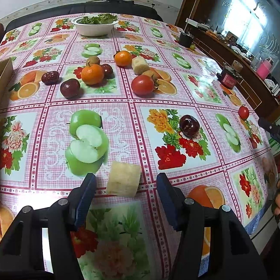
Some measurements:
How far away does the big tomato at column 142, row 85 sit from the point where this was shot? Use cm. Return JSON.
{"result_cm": 17.9}
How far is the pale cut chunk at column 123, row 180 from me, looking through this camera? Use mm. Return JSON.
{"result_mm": 102}
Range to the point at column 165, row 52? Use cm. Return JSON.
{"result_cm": 32.1}
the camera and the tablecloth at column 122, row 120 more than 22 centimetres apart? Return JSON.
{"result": false}
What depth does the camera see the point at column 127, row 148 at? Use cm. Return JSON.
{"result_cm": 14.7}
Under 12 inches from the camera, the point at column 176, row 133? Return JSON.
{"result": true}
